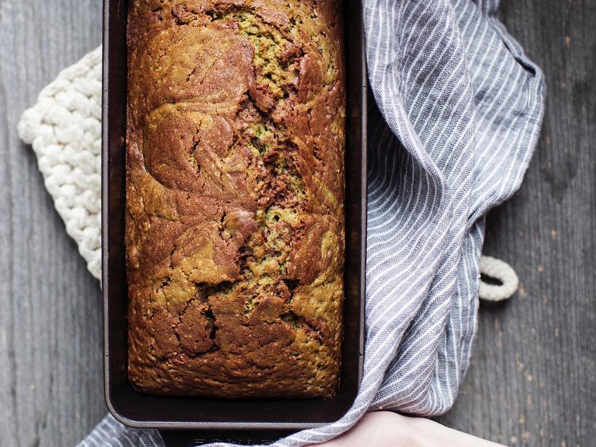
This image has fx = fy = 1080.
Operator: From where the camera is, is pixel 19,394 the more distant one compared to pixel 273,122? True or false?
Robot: true
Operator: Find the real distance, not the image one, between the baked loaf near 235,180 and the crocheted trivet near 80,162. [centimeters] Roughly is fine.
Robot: 12 cm
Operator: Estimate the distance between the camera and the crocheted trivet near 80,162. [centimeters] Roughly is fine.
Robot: 63 cm
